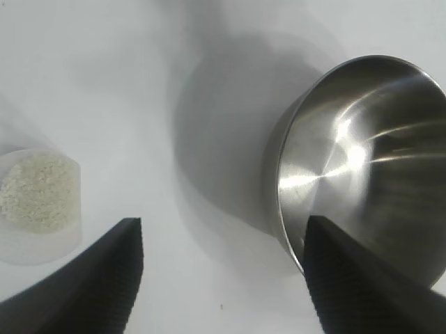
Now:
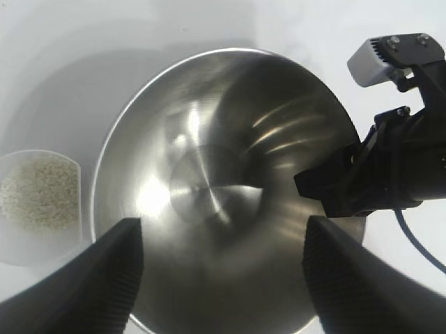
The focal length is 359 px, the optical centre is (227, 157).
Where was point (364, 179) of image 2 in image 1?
moved
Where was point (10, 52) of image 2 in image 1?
[11, 51]
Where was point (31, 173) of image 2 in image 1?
[32, 172]
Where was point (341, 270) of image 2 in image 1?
on the gripper
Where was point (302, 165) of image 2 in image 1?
moved
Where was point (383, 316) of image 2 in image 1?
on the gripper
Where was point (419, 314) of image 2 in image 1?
on the gripper
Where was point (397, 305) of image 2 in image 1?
on the gripper
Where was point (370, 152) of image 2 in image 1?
moved
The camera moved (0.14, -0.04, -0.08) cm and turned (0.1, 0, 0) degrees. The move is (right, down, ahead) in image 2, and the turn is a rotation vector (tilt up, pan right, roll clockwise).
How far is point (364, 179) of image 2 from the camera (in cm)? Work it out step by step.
Match in image 1: it moved, so can't triangulate
Estimated depth ≈ 24.2 cm
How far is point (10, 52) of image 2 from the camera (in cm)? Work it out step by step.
Match in image 1: (11, 51)
Lens distortion: small
Corrected for the turn = (11, 51) rotated by (-0.1, 0, 0) degrees = (11, 52)
Disparity in x = 11 − 10 = 1 px, too small to triangulate
Estimated depth ≈ 28.0 cm
